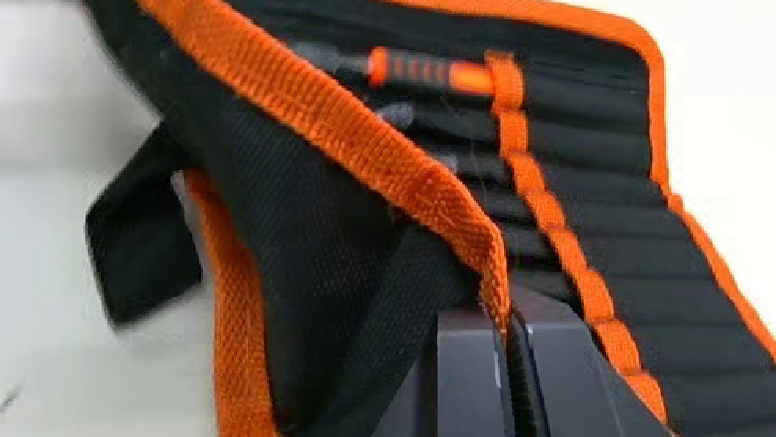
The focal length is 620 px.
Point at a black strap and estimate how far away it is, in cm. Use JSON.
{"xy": [145, 260], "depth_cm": 13.9}
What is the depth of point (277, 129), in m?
0.117
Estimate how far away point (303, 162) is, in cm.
11.8
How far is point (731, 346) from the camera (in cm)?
17.0
